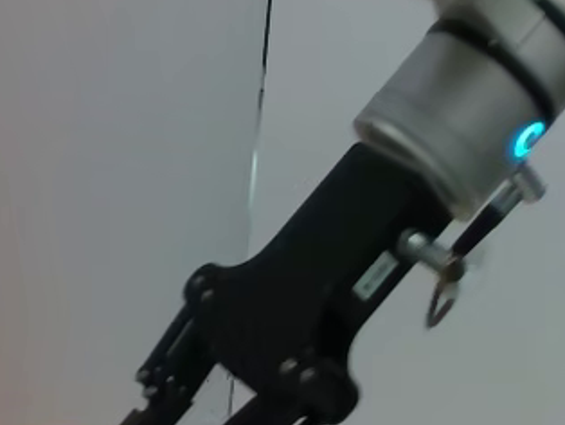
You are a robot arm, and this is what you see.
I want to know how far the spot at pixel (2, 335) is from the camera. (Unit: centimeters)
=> About 68.1 cm.
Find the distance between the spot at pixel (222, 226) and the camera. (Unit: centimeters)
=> About 90.9 cm.
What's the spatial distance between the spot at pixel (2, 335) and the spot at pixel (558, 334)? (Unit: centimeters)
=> About 41.5 cm.
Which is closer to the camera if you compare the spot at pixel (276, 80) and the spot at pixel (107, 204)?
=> The spot at pixel (107, 204).
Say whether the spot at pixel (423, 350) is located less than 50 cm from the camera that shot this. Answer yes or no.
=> No.
